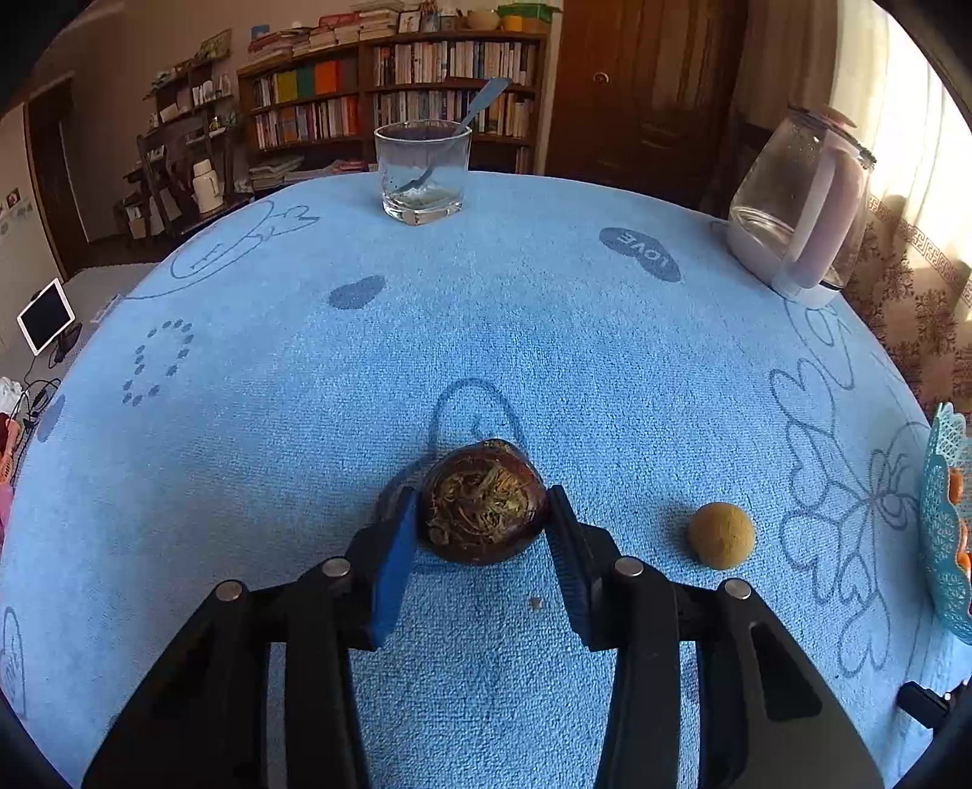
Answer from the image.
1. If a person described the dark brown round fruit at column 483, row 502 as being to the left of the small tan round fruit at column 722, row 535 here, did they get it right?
yes
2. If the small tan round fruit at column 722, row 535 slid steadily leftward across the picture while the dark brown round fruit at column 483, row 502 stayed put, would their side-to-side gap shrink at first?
yes
